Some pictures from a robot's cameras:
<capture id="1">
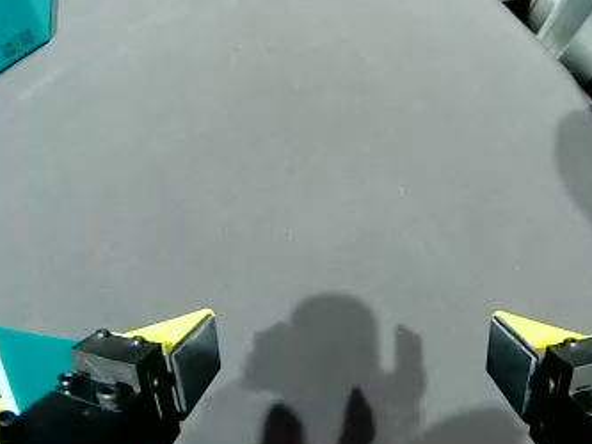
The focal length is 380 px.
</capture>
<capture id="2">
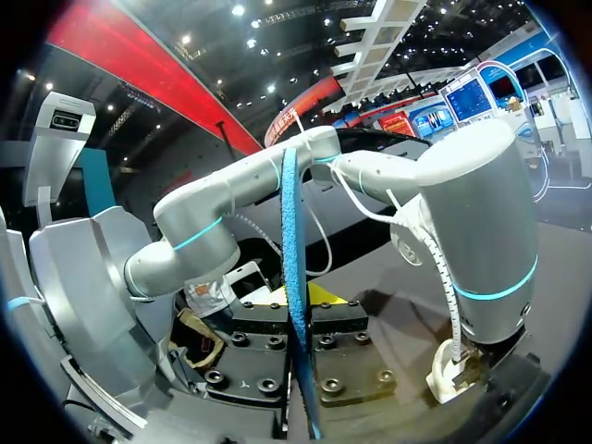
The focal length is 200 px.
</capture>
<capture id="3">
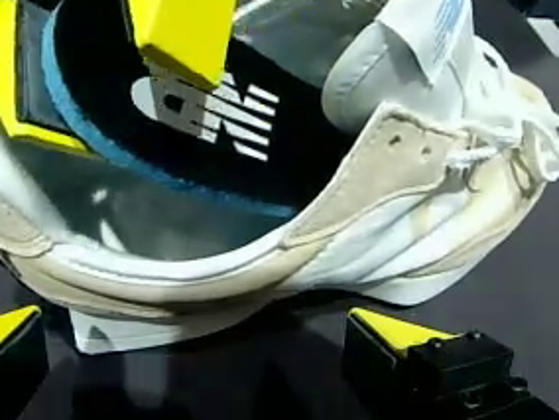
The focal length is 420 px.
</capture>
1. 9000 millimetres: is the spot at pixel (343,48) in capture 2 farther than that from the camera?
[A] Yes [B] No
[B] No
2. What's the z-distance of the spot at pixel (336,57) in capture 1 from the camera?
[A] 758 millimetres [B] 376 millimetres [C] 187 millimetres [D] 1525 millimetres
[B] 376 millimetres
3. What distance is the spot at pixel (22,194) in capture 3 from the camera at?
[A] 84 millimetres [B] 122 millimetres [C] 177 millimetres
[A] 84 millimetres
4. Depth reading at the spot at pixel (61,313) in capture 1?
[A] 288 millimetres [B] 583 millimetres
[A] 288 millimetres
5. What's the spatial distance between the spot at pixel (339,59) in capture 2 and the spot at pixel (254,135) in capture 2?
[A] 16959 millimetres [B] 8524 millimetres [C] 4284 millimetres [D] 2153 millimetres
[C] 4284 millimetres
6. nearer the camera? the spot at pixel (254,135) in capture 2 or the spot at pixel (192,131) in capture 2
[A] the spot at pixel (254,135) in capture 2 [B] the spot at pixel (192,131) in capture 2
[B] the spot at pixel (192,131) in capture 2
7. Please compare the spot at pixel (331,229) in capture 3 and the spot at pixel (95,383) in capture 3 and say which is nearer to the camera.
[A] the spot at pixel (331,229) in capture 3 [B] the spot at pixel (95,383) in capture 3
[A] the spot at pixel (331,229) in capture 3
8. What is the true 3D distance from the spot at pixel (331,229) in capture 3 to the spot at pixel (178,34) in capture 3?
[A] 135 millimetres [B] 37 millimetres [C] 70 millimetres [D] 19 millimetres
[C] 70 millimetres
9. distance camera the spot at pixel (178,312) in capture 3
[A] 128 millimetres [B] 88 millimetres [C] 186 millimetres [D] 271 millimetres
[A] 128 millimetres
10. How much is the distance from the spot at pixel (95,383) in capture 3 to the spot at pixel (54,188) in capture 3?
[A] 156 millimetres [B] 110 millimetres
[B] 110 millimetres
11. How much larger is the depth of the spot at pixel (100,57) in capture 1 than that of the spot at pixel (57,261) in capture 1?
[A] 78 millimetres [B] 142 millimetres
[A] 78 millimetres
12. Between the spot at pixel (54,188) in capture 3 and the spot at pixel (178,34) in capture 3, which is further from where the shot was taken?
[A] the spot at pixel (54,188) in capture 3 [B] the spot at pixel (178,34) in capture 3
[A] the spot at pixel (54,188) in capture 3
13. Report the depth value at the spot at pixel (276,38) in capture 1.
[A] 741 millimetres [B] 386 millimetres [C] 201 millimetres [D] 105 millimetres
[B] 386 millimetres
